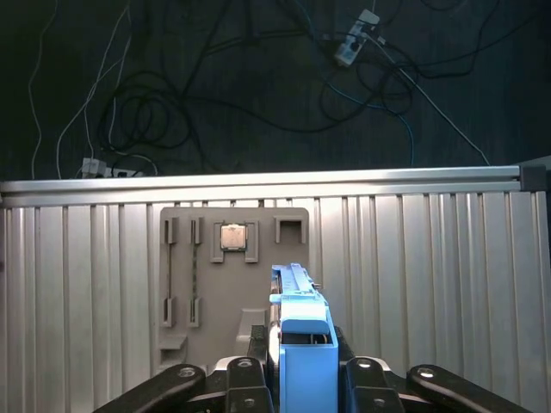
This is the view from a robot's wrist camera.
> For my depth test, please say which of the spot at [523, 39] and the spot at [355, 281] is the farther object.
The spot at [523, 39].
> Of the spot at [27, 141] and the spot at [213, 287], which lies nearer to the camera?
The spot at [213, 287].
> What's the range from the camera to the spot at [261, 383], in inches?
3.8 inches.
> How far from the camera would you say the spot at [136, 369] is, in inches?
18.6 inches.
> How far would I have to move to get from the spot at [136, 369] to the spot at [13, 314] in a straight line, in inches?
7.5 inches.
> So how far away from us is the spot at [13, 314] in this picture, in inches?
18.6 inches.
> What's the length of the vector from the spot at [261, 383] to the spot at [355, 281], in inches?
15.9 inches.
